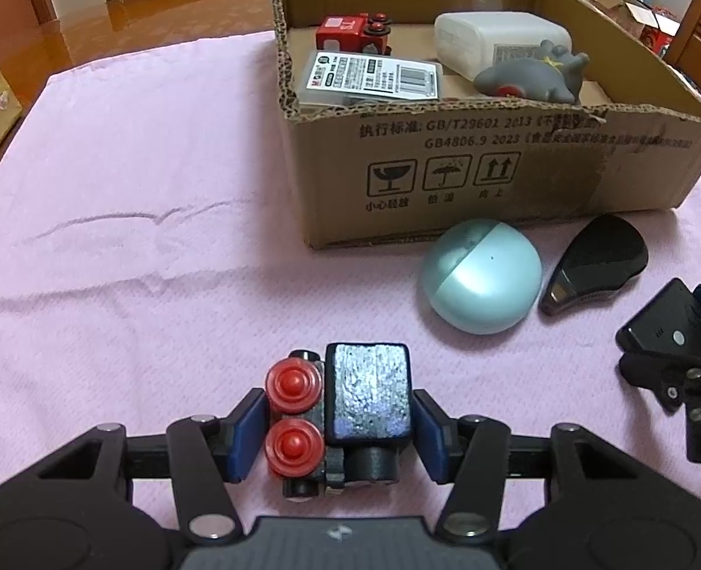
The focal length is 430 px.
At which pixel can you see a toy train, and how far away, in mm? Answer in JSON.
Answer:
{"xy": [342, 417], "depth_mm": 129}

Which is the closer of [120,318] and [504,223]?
[120,318]

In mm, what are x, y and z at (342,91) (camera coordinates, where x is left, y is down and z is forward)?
(4, -112, 232)

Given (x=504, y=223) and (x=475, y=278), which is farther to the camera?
(x=504, y=223)

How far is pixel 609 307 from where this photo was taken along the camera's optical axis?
0.631 ft

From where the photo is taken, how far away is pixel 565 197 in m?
0.199

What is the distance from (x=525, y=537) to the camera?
53 mm

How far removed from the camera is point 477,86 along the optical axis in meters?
0.228

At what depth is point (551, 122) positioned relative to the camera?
15.7 cm

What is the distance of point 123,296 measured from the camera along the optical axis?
18.7 centimetres

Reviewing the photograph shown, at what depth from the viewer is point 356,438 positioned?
0.126 m

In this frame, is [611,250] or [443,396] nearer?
[443,396]

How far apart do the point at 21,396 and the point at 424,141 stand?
0.212m

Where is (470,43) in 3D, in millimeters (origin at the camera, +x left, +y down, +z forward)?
(-79, -158, 244)

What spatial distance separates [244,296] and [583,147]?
0.171 metres

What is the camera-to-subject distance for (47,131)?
26.7cm

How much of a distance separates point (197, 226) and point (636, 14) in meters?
3.312

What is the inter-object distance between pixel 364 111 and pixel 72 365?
6.54 inches
